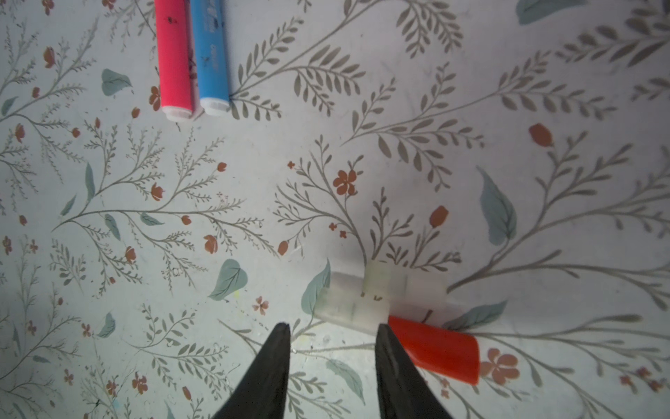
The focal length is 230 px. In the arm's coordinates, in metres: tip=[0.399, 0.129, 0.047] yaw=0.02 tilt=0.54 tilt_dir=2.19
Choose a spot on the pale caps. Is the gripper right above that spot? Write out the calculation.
Pale caps: at (357, 301)
Going straight down, the gripper lands at: (349, 302)
Gap right in the image ≈ 0.004 m
Gap up in the image ≈ 0.001 m
Image right, in the arm's axes = (cos(yaw), sin(yaw)) = (cos(0.02), sin(0.02)) = (1.000, 0.020)
Image up, in the arm's axes = (-sin(yaw), cos(yaw)) = (-0.020, 1.000)
Move = gap right × image right + gap up × image up = 0.004 × (1.000, 0.020) + 0.001 × (-0.020, 1.000) = (0.004, 0.001) m
Goal = tip + move = (0.399, 0.129) + (0.004, 0.001) = (0.403, 0.130) m
Length of the move = √(0.004² + 0.001²) = 0.004 m
Lined up (within 0.02 m)? 0.004 < 0.02, so yes
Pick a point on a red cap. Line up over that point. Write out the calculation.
Red cap: at (440, 350)
Going straight down, the gripper lands at: (349, 302)
Gap right in the image ≈ 0.044 m
Gap up in the image ≈ -0.008 m
Image right, in the arm's axes = (cos(yaw), sin(yaw)) = (cos(0.02), sin(0.02)) = (1.000, 0.020)
Image up, in the arm's axes = (-sin(yaw), cos(yaw)) = (-0.020, 1.000)
Move = gap right × image right + gap up × image up = 0.044 × (1.000, 0.020) + (-0.008) × (-0.020, 1.000) = (0.044, -0.007) m
Goal = tip + move = (0.399, 0.129) + (0.044, -0.007) = (0.443, 0.122) m
Length of the move = √(0.044² + (-0.007)²) = 0.045 m
Already lined up (within 0.02 m)? 0.045 ≥ 0.02, so no
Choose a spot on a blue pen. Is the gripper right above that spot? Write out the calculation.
Blue pen: at (210, 54)
Going straight down, the gripper lands at: (349, 302)
Gap right in the image ≈ -0.075 m
Gap up in the image ≈ 0.128 m
Image right, in the arm's axes = (cos(yaw), sin(yaw)) = (cos(0.02), sin(0.02)) = (1.000, 0.020)
Image up, in the arm's axes = (-sin(yaw), cos(yaw)) = (-0.020, 1.000)
Move = gap right × image right + gap up × image up = -0.075 × (1.000, 0.020) + 0.128 × (-0.020, 1.000) = (-0.078, 0.127) m
Goal = tip + move = (0.399, 0.129) + (-0.078, 0.127) = (0.321, 0.256) m
Length of the move = √((-0.078)² + 0.127²) = 0.149 m
Lined up (within 0.02 m)? 0.149 ≥ 0.02, so no
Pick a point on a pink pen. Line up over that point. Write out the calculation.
Pink pen: at (173, 54)
Going straight down, the gripper lands at: (349, 302)
Gap right in the image ≈ -0.103 m
Gap up in the image ≈ 0.132 m
Image right, in the arm's axes = (cos(yaw), sin(yaw)) = (cos(0.02), sin(0.02)) = (1.000, 0.020)
Image up, in the arm's axes = (-sin(yaw), cos(yaw)) = (-0.020, 1.000)
Move = gap right × image right + gap up × image up = -0.103 × (1.000, 0.020) + 0.132 × (-0.020, 1.000) = (-0.106, 0.130) m
Goal = tip + move = (0.399, 0.129) + (-0.106, 0.130) = (0.293, 0.259) m
Length of the move = √((-0.106)² + 0.130²) = 0.168 m
Already lined up (within 0.02 m)? 0.168 ≥ 0.02, so no
